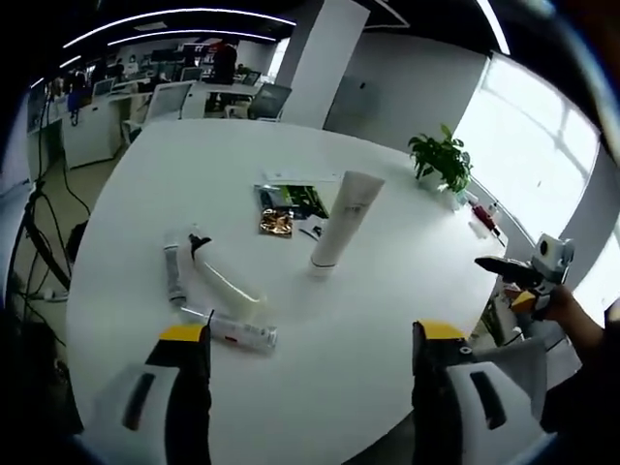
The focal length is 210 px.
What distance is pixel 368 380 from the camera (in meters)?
0.222

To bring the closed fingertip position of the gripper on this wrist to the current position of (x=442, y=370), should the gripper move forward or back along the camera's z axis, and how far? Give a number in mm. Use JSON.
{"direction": "back", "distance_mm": 74}

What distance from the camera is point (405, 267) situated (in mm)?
421

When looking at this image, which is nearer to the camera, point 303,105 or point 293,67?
point 293,67

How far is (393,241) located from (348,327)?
27.6 centimetres

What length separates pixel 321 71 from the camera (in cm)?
217.2

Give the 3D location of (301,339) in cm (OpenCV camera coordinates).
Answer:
(-1.6, 14.2, 24.6)

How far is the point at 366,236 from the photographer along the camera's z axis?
0.457 meters

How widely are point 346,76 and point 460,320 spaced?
13.247 ft

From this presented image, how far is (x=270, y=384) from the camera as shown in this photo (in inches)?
7.45

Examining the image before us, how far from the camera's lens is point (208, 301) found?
0.240 meters

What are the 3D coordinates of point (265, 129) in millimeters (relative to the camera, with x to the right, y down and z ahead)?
(-217, -468, 825)

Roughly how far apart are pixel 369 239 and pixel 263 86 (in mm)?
2214

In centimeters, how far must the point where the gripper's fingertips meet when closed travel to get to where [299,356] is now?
15.0

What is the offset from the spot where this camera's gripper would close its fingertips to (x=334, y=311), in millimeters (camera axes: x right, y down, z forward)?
(34, 70, 170)

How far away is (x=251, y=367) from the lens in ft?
0.647

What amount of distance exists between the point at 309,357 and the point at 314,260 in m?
0.143

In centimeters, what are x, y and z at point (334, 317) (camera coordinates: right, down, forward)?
(3.1, 12.7, 28.6)

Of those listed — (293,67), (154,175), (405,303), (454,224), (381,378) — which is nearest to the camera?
(381,378)

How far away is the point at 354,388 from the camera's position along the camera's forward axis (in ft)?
0.684

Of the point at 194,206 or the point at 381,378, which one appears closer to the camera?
the point at 381,378

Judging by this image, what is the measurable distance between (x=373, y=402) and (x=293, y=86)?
3.000 meters

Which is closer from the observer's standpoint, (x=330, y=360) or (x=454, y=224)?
(x=330, y=360)

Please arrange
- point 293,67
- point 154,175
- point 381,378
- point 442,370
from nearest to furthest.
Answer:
point 442,370, point 381,378, point 154,175, point 293,67

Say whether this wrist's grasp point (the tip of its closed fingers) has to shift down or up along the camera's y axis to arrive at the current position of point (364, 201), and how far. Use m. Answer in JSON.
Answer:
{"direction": "up", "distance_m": 0.089}

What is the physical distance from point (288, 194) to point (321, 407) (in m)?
0.426

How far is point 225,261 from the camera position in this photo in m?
0.255
